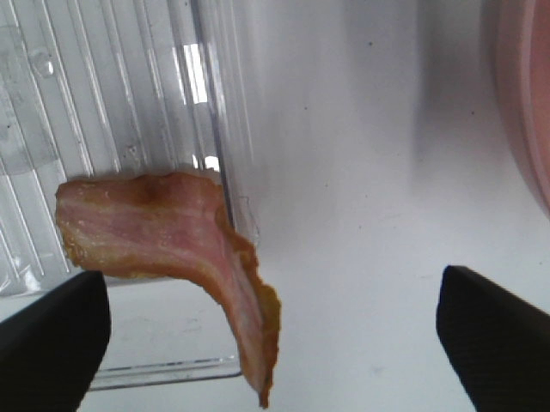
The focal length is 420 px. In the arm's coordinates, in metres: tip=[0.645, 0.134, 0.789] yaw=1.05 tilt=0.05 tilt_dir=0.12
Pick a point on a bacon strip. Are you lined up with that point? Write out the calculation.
Bacon strip: at (164, 227)
Spot straight below the gripper: (273, 298)
Offset right in the image ≈ -0.040 m
Offset up in the image ≈ -0.006 m, after correcting for the viewing angle (in raw pixels, the point is above the landing spot)
Image right, in the arm's axes = (cos(yaw), sin(yaw)) = (cos(1.05), sin(1.05)) = (0.498, 0.867)
Image up, in the arm's axes = (-sin(yaw), cos(yaw)) = (-0.867, 0.498)
Move = offset right * image right + offset up * image up = -0.040 * (0.498, 0.867) + (-0.006) * (-0.867, 0.498) = (-0.015, -0.038) m
New position = tip + move = (0.645, 0.134) + (-0.015, -0.038) = (0.630, 0.096) m
Distance to move = sqrt((-0.015)^2 + (-0.038)^2) = 0.041 m
Lined up (within 0.02 m)? 0.041 >= 0.02, so no
